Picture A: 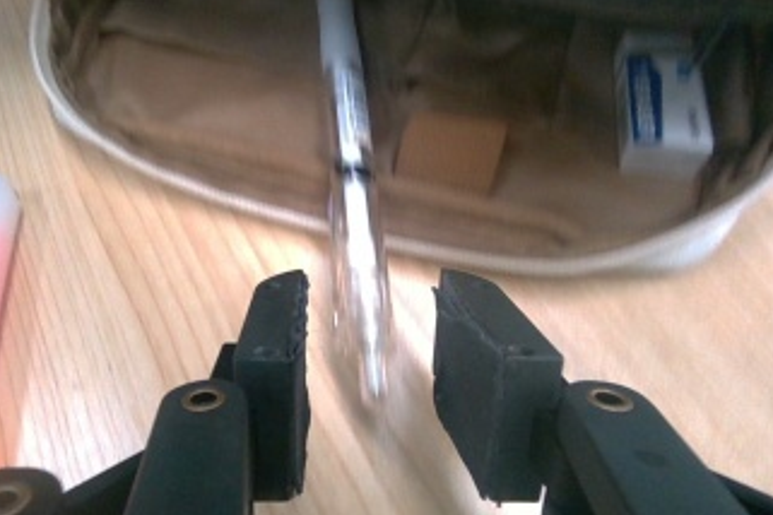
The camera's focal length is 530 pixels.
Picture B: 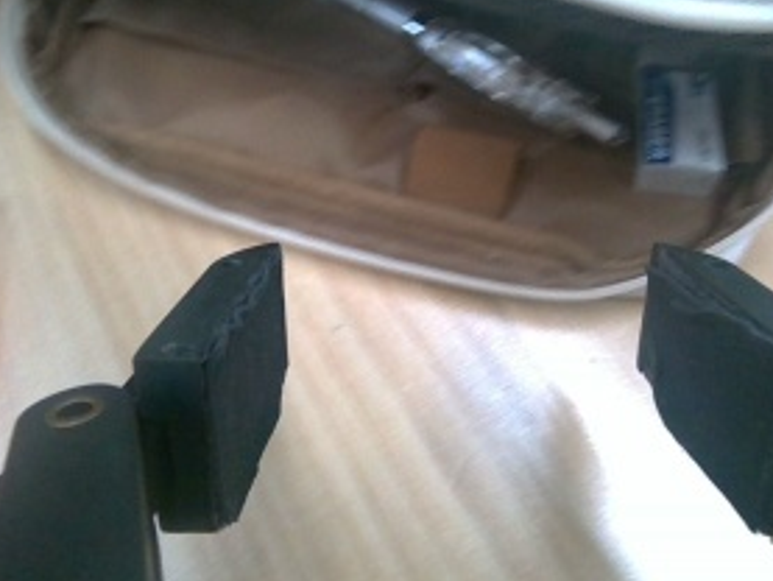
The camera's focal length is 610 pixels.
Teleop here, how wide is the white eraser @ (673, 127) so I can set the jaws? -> ~1.9 centimeters
